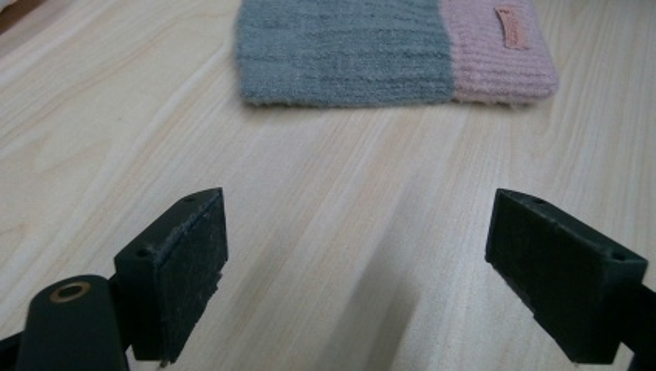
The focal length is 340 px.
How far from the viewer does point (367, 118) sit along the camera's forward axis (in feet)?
0.517

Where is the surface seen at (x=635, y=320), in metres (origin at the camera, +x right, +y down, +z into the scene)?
(0.058, 0.025, 0.063)

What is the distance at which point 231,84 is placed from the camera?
0.157 metres

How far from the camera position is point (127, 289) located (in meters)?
0.062

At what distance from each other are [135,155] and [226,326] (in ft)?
0.257

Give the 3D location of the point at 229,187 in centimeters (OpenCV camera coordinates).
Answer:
(-4.0, 0.1, 13.5)

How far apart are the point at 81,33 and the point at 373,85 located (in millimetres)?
142

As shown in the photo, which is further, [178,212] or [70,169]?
[70,169]

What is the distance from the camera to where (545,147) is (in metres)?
0.162

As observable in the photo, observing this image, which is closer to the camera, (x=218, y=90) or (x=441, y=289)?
(x=441, y=289)

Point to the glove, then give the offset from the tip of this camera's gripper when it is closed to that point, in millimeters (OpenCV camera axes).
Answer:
[370, 50], offset (10, -71, 44)

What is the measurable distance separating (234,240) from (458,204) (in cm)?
9.4

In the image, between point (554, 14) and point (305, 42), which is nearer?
point (305, 42)

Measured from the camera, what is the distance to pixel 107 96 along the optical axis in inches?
5.77

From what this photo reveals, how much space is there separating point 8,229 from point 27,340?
0.098 meters

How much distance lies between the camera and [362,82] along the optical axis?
156 millimetres

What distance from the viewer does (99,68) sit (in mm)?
152

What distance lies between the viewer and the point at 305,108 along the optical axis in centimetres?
15.6
